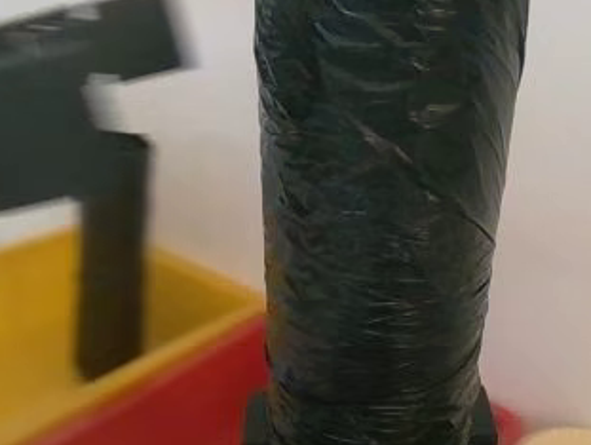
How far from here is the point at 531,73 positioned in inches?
14.81

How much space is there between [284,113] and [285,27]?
1.4 cm

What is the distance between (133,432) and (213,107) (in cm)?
21.8

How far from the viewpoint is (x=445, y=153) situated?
0.113 meters

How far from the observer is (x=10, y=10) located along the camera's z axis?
1.945 ft

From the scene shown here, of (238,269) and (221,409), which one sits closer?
(221,409)

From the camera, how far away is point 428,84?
0.106 metres

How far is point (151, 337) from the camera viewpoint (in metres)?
0.545

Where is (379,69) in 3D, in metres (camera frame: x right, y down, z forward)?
(0.012, -0.021, 0.106)

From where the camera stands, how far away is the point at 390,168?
0.113 metres

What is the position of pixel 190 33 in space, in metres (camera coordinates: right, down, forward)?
(-0.067, -0.123, 0.497)

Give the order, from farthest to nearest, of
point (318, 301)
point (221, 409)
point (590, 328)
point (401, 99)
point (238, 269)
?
1. point (238, 269)
2. point (221, 409)
3. point (590, 328)
4. point (318, 301)
5. point (401, 99)

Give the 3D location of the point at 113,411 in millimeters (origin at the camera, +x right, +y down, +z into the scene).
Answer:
(-90, 94, 372)

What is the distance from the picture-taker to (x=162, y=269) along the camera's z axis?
53.5cm

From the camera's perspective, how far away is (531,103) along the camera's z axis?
1.248ft

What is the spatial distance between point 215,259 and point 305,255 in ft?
1.334

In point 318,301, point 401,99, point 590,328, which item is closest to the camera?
point 401,99

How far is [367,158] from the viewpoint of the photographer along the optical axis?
0.113 meters

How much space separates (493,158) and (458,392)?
48 mm

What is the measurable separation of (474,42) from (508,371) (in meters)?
0.350

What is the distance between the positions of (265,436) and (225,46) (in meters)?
0.364

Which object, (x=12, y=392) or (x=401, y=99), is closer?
(x=401, y=99)

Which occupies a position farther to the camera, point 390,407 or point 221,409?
point 221,409
